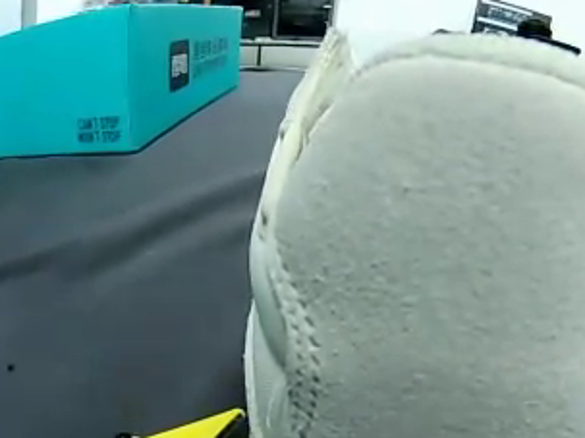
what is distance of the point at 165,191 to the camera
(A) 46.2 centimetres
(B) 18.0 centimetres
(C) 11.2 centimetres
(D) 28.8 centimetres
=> D
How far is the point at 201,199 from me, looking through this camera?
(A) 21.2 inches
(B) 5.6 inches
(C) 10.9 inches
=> C
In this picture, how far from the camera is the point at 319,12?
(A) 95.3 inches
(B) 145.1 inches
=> A
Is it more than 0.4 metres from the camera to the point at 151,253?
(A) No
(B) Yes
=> A
